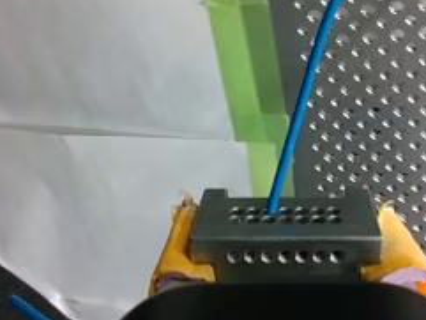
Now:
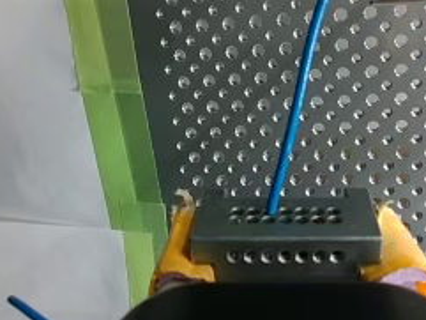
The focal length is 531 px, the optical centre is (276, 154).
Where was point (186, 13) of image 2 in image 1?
out of view
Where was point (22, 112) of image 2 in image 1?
[147, 28]
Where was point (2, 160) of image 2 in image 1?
[129, 77]
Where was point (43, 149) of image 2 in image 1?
[168, 65]
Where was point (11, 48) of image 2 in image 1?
out of view
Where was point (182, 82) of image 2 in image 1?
out of view
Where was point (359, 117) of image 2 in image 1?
out of view
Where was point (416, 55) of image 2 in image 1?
out of view
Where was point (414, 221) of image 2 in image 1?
out of view
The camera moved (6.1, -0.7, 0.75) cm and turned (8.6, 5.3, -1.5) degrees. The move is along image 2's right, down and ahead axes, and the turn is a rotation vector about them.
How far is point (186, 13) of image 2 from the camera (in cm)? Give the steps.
Same point in image 1: out of view, so can't triangulate
Estimated depth ≈ 38.3 cm
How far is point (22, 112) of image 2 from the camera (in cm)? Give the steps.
Same point in image 1: (147, 28)
Lens distortion: small
Corrected for the turn = (147, 28) rotated by (-8.6, -5.3, 1.5) degrees = (100, 104)
Disparity in x = 100 - 22 = 78 px
Pixels from centre = 100 - 276 = -176 px
Depth = (focal length · move right - pixels from centre · move ahead) / disparity = (531 · 6.1 - (-176) · 0.75) / 78 = (3239.1 - (-132)) / 78 = 3371.1 / 78 = 43.2 cm
